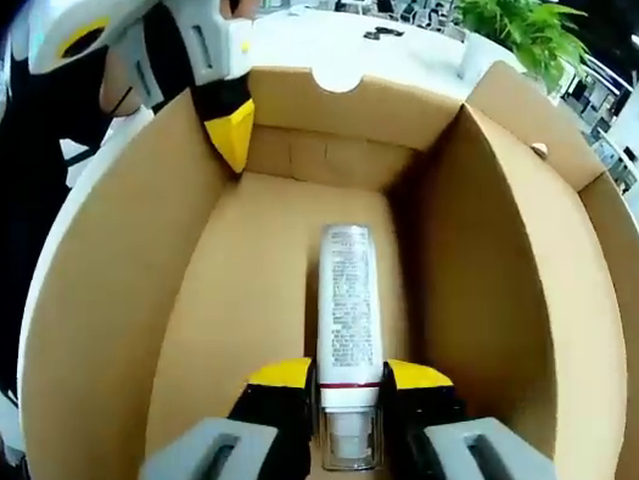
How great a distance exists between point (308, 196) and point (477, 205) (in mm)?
120

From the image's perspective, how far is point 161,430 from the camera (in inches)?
3.76

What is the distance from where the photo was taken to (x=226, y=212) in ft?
0.589

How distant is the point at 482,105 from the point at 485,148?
0.045m

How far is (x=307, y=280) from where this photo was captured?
0.156 m

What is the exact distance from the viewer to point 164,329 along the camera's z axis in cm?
12.9

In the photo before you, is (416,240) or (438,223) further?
(416,240)

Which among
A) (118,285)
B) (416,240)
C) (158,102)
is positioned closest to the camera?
(118,285)

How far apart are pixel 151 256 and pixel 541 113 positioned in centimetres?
25.7

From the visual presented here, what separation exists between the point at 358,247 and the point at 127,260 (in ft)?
0.386

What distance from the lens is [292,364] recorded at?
10.2cm

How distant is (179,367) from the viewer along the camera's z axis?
119mm

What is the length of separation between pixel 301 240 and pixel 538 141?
189 mm

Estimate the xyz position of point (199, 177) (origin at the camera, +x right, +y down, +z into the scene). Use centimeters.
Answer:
(-7.7, -4.0, 14.7)

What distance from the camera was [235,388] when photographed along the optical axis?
0.382 ft

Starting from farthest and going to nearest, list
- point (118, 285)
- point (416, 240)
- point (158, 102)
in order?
point (416, 240), point (158, 102), point (118, 285)

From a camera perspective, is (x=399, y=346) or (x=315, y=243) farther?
(x=315, y=243)

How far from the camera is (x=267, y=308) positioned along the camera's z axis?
14.4cm

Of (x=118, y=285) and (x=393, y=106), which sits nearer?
(x=118, y=285)

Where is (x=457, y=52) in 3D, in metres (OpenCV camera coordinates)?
(0.520, -0.744, 0.699)

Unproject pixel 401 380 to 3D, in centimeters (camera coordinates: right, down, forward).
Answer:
(3.0, 5.3, 8.2)

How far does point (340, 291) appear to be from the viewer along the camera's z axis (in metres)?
0.121

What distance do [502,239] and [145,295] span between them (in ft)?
0.566
